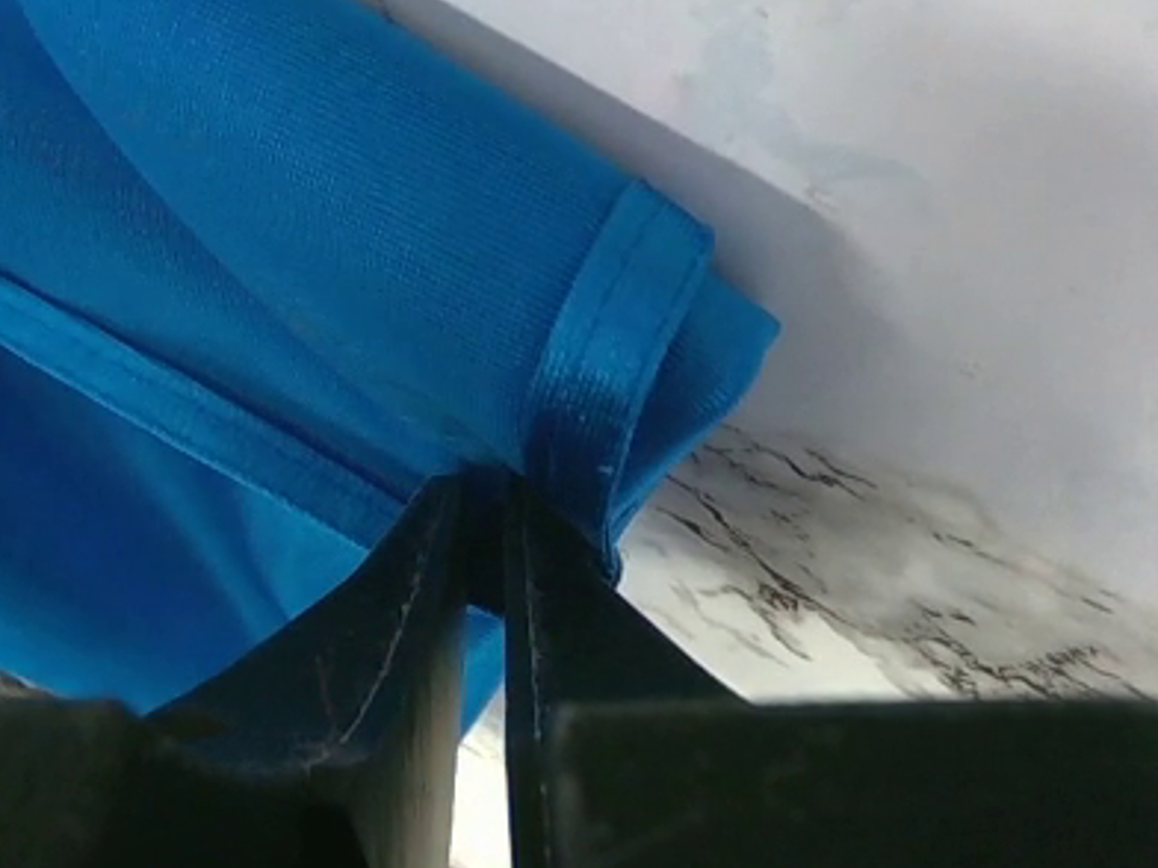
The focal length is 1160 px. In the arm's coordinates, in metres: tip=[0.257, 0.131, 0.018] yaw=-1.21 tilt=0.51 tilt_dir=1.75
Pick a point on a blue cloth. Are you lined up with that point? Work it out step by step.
Blue cloth: pixel (84, 264)
Going straight down, the gripper lands at: (511, 469)
Gap right in the picture ≈ -0.046 m
Gap up in the picture ≈ 0.030 m
Picture right, in the arm's axes = (cos(yaw), sin(yaw)) = (cos(-1.21), sin(-1.21)) = (0.353, -0.936)
Picture up, in the arm's axes = (-sin(yaw), cos(yaw)) = (0.936, 0.353)
Move = gap right × picture right + gap up × picture up = -0.046 × (0.353, -0.936) + 0.030 × (0.936, 0.353) = (0.012, 0.054) m
Target = tip + move = (0.257, 0.131) + (0.012, 0.054) = (0.269, 0.185) m
Distance to move = √(0.012² + 0.054²) = 0.055 m
Lined up (within 0.02 m)? 0.055 ≥ 0.02, so no
